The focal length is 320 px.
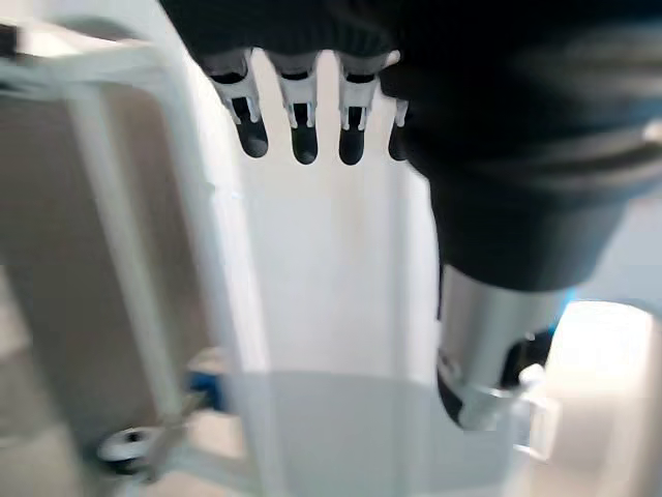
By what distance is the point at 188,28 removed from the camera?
6.8 centimetres

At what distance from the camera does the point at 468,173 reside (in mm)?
55

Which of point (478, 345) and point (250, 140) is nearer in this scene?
point (478, 345)

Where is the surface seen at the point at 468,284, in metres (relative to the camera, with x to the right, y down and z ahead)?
(0.027, 0.004, 0.067)

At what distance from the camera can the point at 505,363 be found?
0.236 feet

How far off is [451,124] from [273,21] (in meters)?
0.04

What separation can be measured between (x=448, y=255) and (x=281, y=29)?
0.183 ft

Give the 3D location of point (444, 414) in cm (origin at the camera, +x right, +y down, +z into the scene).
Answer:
(8.3, 11.5, 25.1)

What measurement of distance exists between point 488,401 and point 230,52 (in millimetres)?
104

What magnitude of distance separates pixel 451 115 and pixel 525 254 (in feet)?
0.09

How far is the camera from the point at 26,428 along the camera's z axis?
17.09 inches

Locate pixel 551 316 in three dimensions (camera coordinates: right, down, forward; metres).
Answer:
(0.042, 0.010, 0.064)

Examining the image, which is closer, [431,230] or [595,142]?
[595,142]

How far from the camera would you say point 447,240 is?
0.07 m

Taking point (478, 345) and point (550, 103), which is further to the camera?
point (478, 345)

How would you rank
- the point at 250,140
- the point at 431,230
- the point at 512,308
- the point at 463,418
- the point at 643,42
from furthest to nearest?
the point at 431,230
the point at 250,140
the point at 463,418
the point at 512,308
the point at 643,42

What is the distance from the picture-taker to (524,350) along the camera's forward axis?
0.07 metres

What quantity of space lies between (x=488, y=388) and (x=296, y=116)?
0.14 meters

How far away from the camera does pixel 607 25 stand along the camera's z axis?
0.122 ft

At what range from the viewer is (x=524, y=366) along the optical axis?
0.07 m

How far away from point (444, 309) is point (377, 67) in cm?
8.6

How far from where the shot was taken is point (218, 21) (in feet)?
0.21

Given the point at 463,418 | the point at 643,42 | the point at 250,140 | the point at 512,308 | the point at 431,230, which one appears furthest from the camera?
the point at 431,230
